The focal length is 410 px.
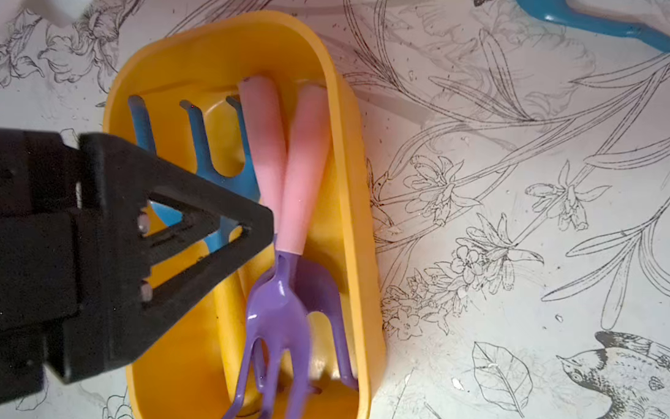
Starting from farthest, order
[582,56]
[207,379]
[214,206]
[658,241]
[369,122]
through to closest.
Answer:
[207,379] > [369,122] > [582,56] > [658,241] > [214,206]

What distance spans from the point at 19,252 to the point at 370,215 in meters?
0.180

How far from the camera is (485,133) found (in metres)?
0.250

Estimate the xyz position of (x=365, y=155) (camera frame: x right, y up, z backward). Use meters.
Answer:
(0.022, 0.034, -0.280)

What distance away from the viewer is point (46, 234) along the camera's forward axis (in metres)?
0.121

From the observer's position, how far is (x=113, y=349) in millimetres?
133

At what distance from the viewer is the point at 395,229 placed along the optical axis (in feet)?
0.904

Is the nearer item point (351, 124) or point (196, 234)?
point (196, 234)

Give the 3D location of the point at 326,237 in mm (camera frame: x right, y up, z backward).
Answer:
(-4, -19, -295)

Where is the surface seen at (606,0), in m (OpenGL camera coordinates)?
(0.158, 0.114, -0.221)

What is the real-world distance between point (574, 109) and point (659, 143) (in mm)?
50

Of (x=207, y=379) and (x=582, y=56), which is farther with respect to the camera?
(x=207, y=379)

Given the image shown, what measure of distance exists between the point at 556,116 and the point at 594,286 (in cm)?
9.7

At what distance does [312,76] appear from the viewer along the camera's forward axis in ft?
0.957

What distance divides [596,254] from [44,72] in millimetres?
472

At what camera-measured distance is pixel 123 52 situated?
0.381m

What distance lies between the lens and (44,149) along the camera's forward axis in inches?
4.95

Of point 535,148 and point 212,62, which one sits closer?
point 535,148

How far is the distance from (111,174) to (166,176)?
0.015 meters

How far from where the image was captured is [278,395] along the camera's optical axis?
29.8cm

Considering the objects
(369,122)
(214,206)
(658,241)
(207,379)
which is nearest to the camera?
(214,206)

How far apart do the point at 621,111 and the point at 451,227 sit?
0.388ft

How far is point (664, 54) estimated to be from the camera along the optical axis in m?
0.207
